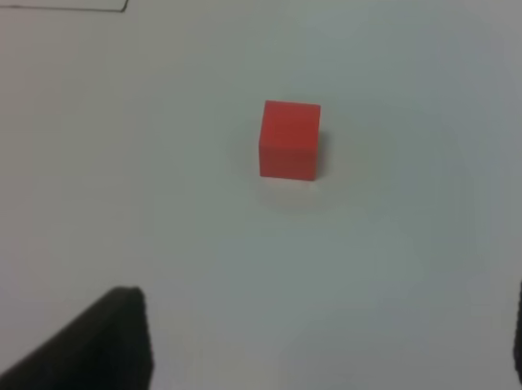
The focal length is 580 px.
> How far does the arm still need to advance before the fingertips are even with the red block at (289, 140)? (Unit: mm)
269 mm
